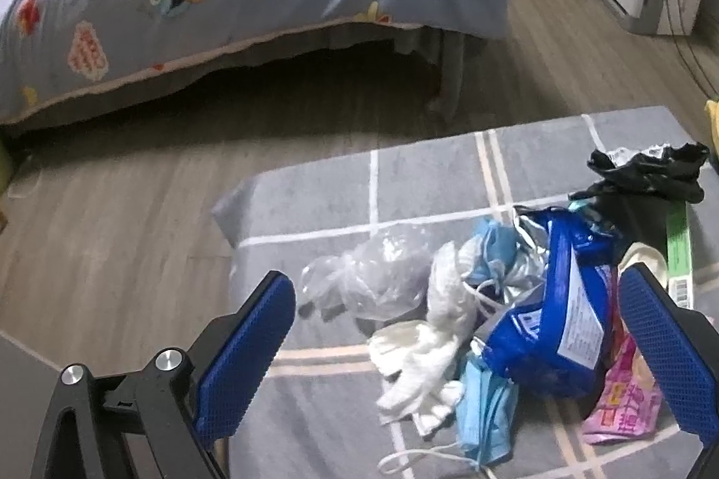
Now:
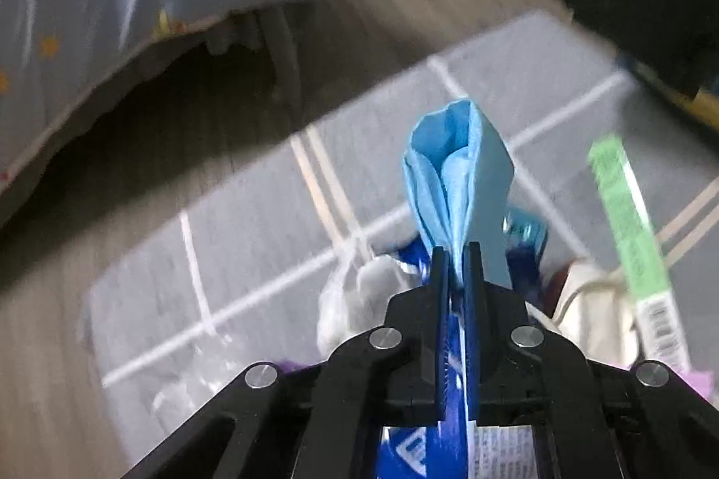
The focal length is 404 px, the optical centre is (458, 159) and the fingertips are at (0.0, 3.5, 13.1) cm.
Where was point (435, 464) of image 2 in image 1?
[547, 324]
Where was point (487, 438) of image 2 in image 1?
[578, 320]
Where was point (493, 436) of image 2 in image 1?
[581, 318]
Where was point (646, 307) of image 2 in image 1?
[675, 281]
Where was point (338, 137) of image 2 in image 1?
[510, 144]
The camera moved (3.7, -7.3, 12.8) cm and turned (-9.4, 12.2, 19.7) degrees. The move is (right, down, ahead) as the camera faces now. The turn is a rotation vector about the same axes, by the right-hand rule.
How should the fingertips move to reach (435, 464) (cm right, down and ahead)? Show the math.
In image 1: (547, 324)
Lens distortion: too large to triangulate
Depth ≈ 12.2 cm
Right of the camera ≈ -0.9 cm
Down from the camera ≈ 11.7 cm
Offset = (right, down, depth) - fingertips = (-0.9, 11.7, 12.2) - (0.0, 3.5, 13.1) = (-0.9, 8.2, -0.9) cm
Between the fingers? no
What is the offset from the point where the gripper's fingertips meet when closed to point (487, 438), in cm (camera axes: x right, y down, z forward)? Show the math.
In image 1: (578, 320)
Lens distortion: too large to triangulate
Depth ≈ 13.3 cm
Right of the camera ≈ 1.1 cm
Down from the camera ≈ 11.2 cm
Offset = (right, down, depth) - fingertips = (1.1, 11.2, 13.3) - (0.0, 3.5, 13.1) = (1.1, 7.7, 0.2) cm
Between the fingers? no
